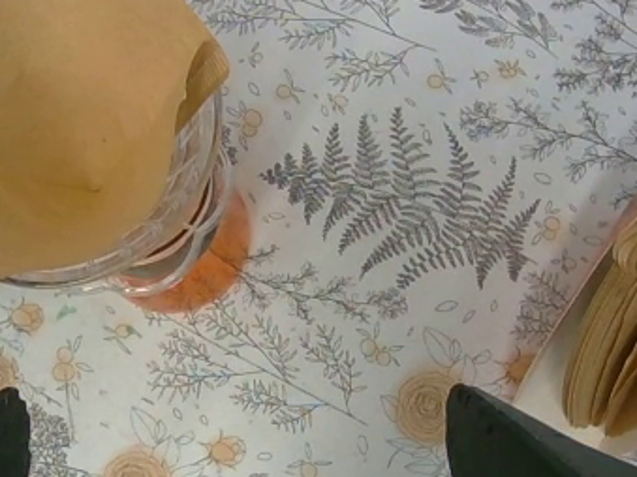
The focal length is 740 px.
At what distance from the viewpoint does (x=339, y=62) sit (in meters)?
0.450

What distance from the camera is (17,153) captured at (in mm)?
181

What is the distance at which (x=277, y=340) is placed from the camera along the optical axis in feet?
1.367

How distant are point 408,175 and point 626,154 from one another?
0.124m

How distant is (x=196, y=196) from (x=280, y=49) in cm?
22.4

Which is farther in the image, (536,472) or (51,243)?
(51,243)

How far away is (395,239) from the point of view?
0.430 m

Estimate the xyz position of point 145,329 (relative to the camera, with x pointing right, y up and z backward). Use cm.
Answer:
(-10.0, -5.2, -41.6)

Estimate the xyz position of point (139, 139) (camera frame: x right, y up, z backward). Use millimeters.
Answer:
(-46, 25, -187)

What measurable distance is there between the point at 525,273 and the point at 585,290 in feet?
0.297

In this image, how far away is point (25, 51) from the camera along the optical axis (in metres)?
0.184

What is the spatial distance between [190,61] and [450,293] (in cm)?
25.8

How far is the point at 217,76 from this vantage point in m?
0.216

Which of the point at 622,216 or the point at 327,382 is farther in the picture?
the point at 327,382

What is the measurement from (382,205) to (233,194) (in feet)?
0.282

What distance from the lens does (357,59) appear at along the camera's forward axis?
451 millimetres

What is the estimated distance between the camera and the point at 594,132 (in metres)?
0.446

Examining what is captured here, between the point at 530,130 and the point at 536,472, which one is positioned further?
the point at 530,130

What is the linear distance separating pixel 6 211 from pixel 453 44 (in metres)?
0.329

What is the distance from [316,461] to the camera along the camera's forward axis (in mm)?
404

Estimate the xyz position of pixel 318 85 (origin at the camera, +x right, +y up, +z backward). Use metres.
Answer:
(-0.001, 0.089, -0.447)

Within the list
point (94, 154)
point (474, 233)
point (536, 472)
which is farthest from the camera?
point (474, 233)

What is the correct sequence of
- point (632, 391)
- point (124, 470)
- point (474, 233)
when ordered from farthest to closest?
point (474, 233)
point (124, 470)
point (632, 391)
